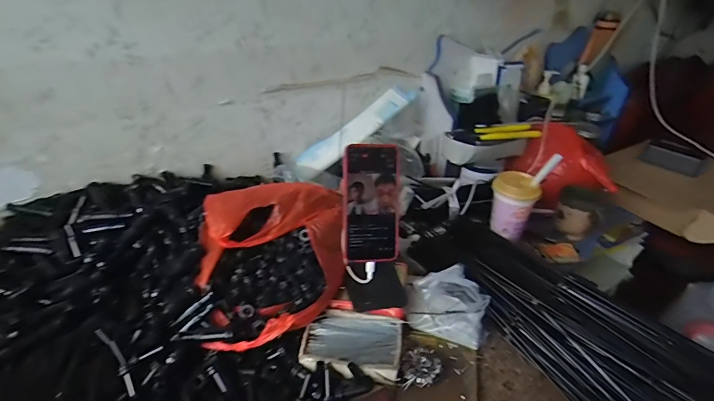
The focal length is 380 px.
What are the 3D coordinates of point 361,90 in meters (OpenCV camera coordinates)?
(0.012, -0.254, 0.876)

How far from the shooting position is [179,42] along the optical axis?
25.93 inches

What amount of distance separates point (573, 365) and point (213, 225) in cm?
52.3

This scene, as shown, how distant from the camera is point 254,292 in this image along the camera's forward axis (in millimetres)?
551

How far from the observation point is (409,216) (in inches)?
30.19

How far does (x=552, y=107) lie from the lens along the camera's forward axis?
1.141 metres

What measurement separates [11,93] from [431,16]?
77.7 centimetres

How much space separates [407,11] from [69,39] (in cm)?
61.4

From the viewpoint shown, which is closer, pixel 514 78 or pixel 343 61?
pixel 343 61

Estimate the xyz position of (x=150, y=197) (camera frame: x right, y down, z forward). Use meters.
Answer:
(-0.354, -0.005, 0.665)

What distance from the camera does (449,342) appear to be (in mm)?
537

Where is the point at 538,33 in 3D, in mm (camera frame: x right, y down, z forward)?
(506, -467, 1039)

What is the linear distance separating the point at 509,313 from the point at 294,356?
30.5 centimetres

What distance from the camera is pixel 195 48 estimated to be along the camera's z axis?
673mm

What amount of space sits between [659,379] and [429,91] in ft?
2.301

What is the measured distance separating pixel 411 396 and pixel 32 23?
0.738m

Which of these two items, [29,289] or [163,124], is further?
[163,124]

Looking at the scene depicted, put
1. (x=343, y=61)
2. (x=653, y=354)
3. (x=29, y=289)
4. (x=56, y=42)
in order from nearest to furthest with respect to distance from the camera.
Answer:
(x=653, y=354) → (x=29, y=289) → (x=56, y=42) → (x=343, y=61)

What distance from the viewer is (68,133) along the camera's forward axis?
64.9cm

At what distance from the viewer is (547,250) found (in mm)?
814

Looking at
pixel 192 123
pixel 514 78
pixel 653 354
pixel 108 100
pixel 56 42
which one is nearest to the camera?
pixel 653 354

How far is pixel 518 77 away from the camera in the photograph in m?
0.942

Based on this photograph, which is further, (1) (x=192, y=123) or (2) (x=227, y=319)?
(1) (x=192, y=123)
